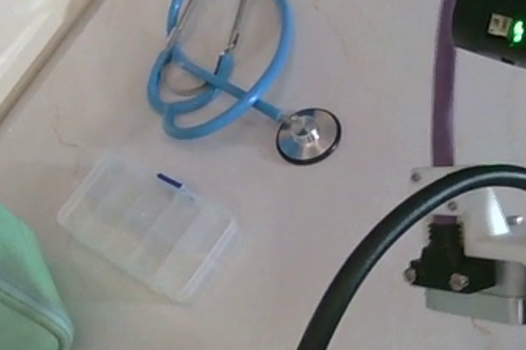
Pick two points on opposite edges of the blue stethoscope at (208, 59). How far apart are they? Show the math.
Actual span ~ 12.1 cm
Edges: (150, 77), (294, 35)
Span in the image = sqrt((294 - 150)**2 + (77 - 35)**2) = 150 px
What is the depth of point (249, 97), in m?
0.43
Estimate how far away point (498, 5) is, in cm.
13.2
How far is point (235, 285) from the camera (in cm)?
38.4
